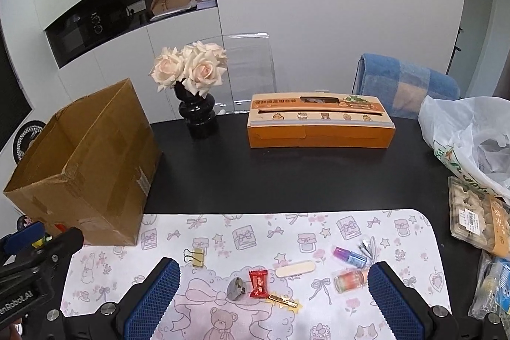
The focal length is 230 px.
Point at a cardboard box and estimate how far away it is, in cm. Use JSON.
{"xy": [328, 120], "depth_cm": 46.4}
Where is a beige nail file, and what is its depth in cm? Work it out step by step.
Pixel: (300, 268)
Opposite edges: (275, 273), (315, 264)
Span in the image = sqrt((315 - 275)^2 + (273 - 264)^2) = 41 px
Actual span ≈ 6.4 cm
Depth = focal length * actual span / span in the image = 230 * 6.4 / 41 = 35.9 cm
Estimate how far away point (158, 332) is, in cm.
29.3
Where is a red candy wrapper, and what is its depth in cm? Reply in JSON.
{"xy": [258, 276], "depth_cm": 34.0}
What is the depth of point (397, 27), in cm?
87.8
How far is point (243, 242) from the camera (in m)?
0.39
